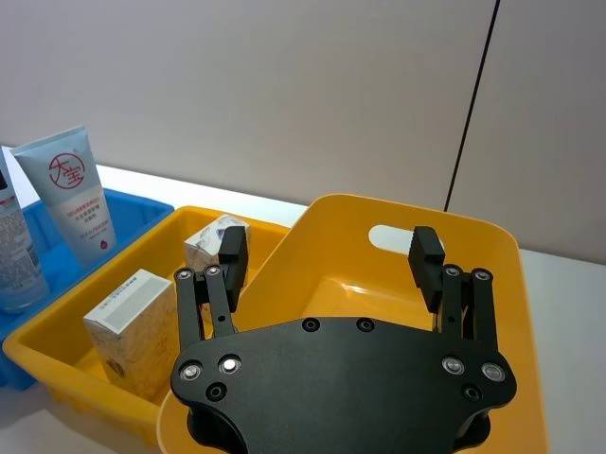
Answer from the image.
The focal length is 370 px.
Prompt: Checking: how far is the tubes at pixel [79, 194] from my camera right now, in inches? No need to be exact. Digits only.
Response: 15

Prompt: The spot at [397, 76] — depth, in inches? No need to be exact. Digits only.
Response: 18

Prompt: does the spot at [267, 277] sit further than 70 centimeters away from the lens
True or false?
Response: False.

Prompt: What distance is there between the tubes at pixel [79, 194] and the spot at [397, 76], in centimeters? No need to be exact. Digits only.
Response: 38

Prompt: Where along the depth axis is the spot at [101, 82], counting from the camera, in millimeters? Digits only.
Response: 634

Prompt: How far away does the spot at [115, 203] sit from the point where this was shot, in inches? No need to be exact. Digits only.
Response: 20

